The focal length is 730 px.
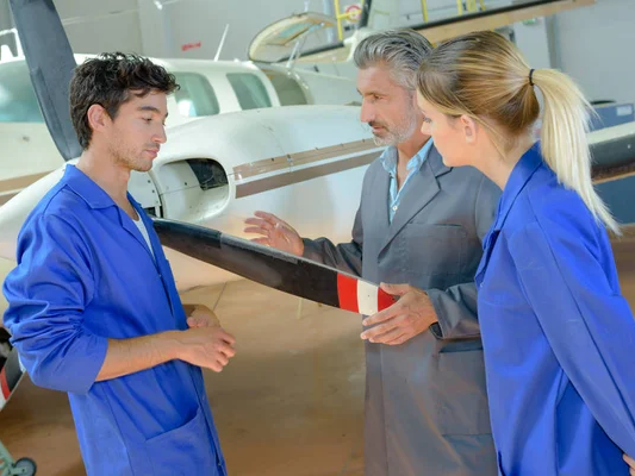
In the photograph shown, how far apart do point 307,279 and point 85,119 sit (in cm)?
85

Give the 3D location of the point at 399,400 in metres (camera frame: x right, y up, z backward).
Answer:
(0.24, -0.48, -2.16)

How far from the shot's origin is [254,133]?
12.2ft

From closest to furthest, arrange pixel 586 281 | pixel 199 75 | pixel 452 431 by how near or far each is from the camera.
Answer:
pixel 586 281, pixel 452 431, pixel 199 75

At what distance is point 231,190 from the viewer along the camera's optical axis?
343 centimetres

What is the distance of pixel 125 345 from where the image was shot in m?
1.78

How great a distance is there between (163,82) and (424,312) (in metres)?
0.95

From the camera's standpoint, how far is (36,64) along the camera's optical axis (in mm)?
3851

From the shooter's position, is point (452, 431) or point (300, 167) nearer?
point (452, 431)

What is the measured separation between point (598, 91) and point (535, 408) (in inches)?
529

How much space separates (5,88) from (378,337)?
12.8ft

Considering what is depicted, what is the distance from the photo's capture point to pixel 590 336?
130 centimetres

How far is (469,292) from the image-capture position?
199 centimetres

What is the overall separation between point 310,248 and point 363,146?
1895 mm

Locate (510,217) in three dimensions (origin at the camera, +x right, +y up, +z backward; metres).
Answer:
(0.38, 0.04, -1.44)

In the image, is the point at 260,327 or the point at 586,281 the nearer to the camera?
the point at 586,281

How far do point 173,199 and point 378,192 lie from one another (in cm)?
134

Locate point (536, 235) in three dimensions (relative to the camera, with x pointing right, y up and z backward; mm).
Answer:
(407, 6, -1347)

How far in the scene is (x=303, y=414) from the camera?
16.9 ft

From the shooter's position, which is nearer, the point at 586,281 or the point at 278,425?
the point at 586,281

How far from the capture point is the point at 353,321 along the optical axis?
8105 mm

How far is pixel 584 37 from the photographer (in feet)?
45.1

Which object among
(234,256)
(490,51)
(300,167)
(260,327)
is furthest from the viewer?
(260,327)
